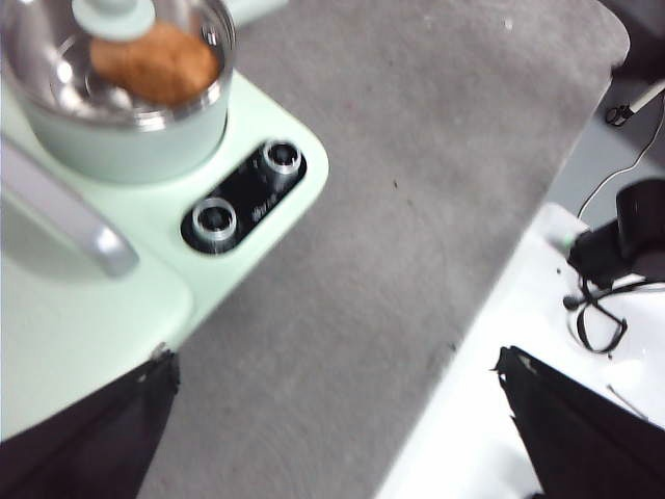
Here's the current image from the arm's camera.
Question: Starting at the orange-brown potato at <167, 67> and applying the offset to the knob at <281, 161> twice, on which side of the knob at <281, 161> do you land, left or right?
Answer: right

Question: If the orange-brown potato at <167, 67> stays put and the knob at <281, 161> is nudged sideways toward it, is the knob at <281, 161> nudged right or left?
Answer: left

